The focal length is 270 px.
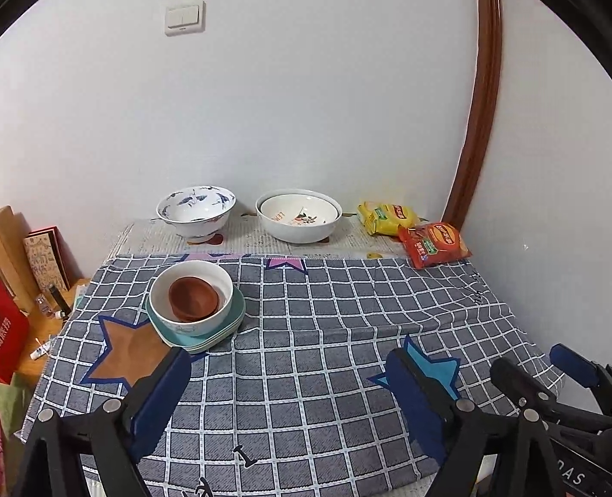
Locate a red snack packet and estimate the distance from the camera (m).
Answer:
[434,243], 0.566 m

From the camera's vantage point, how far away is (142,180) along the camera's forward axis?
573 millimetres

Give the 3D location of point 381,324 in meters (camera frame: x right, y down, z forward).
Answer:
(0.128, 0.124, 0.414)

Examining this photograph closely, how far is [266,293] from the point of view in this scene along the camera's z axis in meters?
0.452

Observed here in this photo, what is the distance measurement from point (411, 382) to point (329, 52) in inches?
26.18

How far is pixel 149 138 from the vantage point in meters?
0.523

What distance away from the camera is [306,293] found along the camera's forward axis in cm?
46.3

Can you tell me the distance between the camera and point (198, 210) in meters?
0.614

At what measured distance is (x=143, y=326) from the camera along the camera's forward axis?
0.341 metres

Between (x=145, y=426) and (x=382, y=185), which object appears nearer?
(x=145, y=426)

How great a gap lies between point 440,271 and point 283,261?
36.8cm

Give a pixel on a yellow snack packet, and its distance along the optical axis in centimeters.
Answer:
(384, 215), 64.6 centimeters

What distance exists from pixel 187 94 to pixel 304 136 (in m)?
0.299

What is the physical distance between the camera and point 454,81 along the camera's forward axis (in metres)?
0.568

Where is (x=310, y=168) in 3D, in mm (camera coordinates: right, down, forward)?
(13, -206, 665)

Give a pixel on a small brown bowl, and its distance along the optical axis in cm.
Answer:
(193, 297), 35.7 cm

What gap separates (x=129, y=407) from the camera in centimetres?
5.9

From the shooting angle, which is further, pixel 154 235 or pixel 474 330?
pixel 154 235

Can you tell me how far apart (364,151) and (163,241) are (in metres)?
0.552

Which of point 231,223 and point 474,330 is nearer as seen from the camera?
point 474,330

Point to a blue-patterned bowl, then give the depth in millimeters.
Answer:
(196, 209), 614 millimeters
